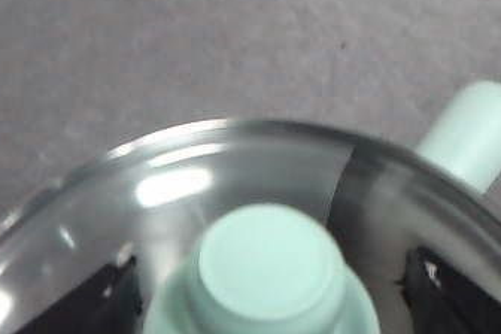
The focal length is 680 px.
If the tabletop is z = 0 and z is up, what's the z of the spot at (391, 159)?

~14.0 cm

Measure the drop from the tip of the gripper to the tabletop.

~18.9 cm

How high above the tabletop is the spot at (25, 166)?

~0.0 cm

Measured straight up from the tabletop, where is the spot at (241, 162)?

~13.3 cm

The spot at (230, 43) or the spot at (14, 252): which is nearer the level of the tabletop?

the spot at (230, 43)

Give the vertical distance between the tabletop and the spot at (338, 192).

~12.7 cm

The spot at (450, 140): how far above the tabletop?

~11.7 cm

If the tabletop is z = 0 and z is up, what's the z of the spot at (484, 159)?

~11.2 cm

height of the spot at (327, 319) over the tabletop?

~18.0 cm

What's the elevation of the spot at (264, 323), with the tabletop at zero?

~18.4 cm

